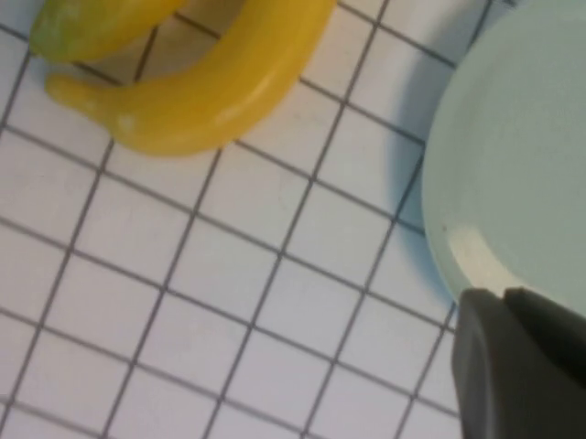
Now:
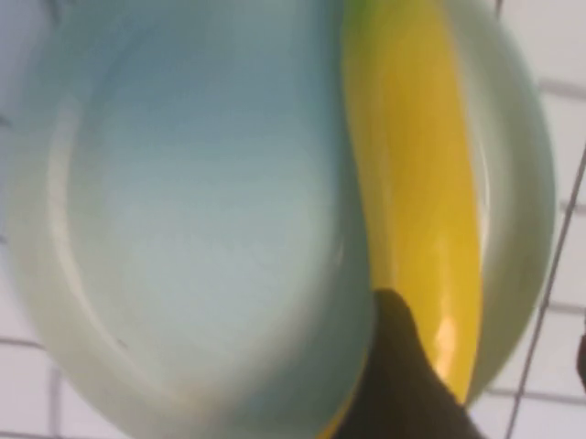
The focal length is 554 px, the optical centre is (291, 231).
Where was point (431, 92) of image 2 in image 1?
out of view
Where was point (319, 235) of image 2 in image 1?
out of view
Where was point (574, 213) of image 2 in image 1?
out of view
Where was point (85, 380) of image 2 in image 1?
[432, 251]
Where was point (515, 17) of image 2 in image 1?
out of view
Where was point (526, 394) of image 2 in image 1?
out of view
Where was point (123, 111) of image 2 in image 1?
[516, 76]
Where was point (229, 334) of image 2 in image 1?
[519, 254]
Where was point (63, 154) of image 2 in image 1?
[469, 94]
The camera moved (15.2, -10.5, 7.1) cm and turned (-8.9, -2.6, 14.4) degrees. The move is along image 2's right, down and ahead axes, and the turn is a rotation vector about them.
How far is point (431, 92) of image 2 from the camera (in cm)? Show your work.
Match in image 1: out of view, so can't triangulate
Depth by eye ≈ 16.6 cm
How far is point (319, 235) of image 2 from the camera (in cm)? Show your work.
Match in image 1: out of view, so can't triangulate
Depth by eye ≈ 20.9 cm
